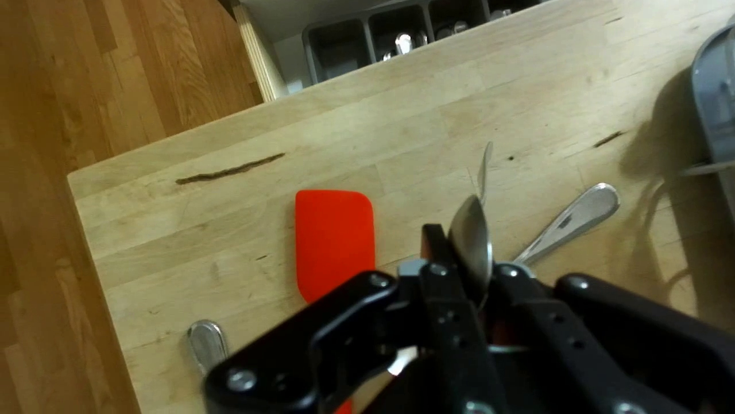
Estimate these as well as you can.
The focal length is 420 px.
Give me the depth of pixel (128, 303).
30.9 centimeters
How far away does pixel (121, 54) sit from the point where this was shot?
127.2 centimeters
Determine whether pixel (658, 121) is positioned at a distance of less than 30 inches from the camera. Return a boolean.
True
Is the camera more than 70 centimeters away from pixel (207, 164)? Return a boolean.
False
